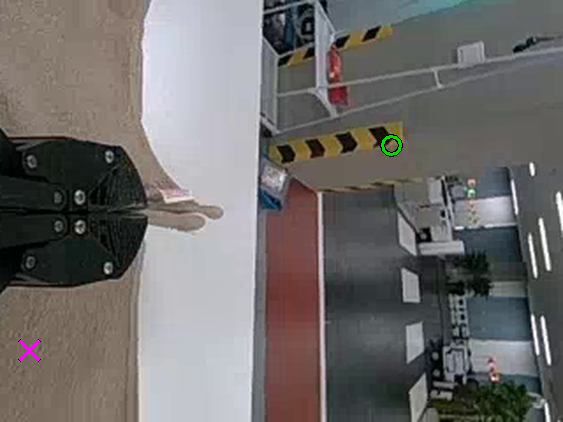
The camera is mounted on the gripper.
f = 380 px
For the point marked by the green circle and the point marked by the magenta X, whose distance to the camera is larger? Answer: The point marked by the green circle
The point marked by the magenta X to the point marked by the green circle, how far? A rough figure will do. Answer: Around 2041 millimeters
